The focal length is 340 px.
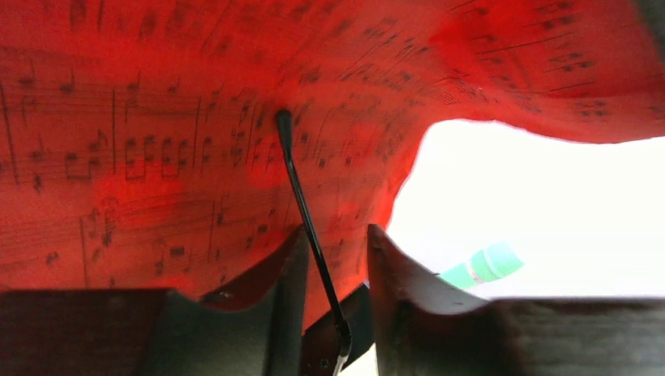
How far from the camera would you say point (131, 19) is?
72mm

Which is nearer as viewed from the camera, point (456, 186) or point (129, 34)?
point (129, 34)

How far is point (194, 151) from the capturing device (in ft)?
0.325

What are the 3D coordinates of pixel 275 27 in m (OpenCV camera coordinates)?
(-0.016, -0.042, 0.087)

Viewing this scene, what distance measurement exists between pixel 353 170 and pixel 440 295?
0.084 metres

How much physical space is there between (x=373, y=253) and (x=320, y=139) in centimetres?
4.7

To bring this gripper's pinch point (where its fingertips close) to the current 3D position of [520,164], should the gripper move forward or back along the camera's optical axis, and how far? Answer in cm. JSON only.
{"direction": "forward", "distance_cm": 40.4}

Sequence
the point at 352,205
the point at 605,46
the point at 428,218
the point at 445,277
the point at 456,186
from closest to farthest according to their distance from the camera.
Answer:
1. the point at 605,46
2. the point at 352,205
3. the point at 445,277
4. the point at 456,186
5. the point at 428,218

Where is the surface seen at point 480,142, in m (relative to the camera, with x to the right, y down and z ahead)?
(0.248, -0.080, 0.588)

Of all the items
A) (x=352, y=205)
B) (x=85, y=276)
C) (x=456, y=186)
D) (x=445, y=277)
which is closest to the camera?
(x=85, y=276)

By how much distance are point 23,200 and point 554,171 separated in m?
0.605

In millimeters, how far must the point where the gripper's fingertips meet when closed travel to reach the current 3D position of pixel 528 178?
509

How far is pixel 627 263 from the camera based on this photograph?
0.492 m

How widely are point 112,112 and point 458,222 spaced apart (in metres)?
0.654

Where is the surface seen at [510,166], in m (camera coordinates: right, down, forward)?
(0.290, -0.036, 0.564)

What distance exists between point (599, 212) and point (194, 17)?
0.599 meters

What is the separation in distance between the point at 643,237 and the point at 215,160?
1.975 ft

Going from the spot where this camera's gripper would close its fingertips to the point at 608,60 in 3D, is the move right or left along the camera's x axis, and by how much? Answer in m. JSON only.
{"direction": "right", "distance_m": 0.057}

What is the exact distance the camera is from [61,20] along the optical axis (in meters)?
0.067

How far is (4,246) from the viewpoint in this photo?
0.077 meters

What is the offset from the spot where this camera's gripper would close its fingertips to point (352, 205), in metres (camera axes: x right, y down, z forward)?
(0.007, -0.011, 0.011)

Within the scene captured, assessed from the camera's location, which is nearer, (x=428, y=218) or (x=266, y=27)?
(x=266, y=27)

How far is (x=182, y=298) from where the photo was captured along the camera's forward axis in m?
0.034

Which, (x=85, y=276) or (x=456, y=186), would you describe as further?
(x=456, y=186)

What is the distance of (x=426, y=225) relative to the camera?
0.714m

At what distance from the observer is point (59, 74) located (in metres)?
0.071

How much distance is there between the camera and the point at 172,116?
9.1cm
